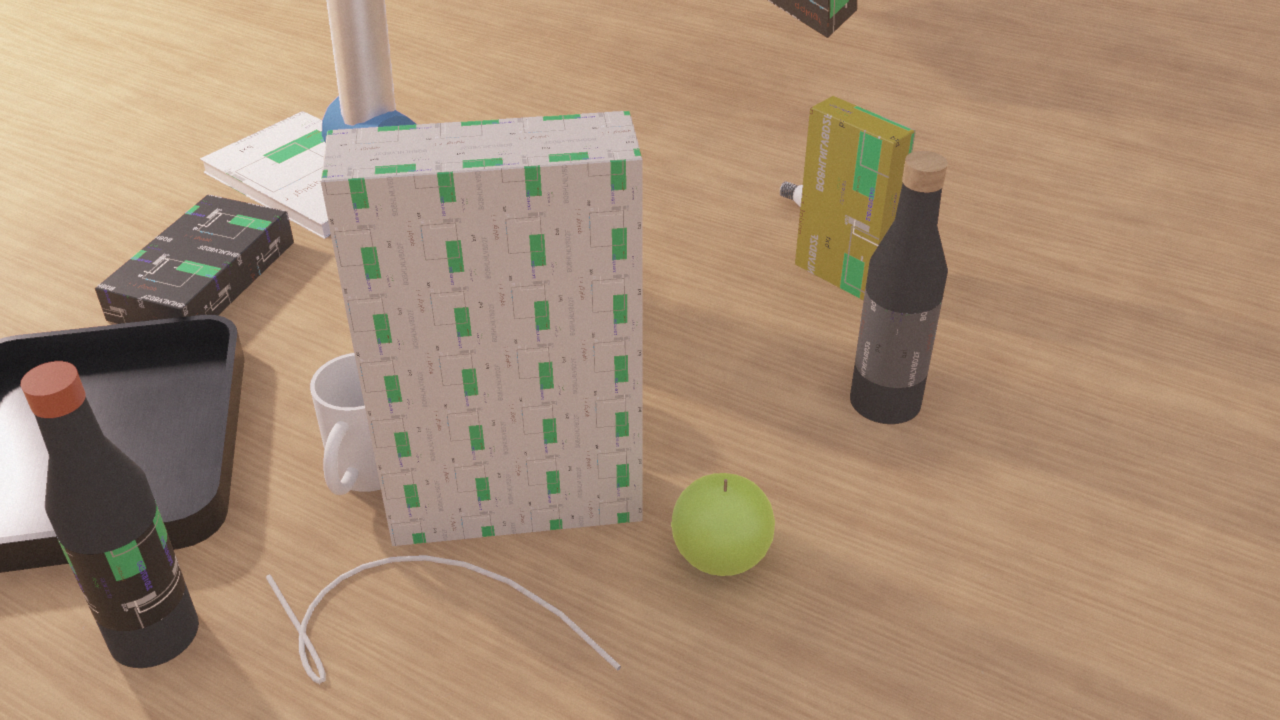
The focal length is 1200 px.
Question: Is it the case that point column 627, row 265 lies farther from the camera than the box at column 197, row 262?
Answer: No

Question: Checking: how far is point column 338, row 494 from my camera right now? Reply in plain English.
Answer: Depth: 896 mm.

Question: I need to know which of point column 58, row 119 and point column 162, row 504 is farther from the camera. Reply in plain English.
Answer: I'd go with point column 58, row 119.

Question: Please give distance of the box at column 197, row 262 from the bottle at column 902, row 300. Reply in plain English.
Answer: roughly 639 mm

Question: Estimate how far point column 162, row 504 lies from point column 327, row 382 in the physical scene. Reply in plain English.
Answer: Looks like 156 mm.

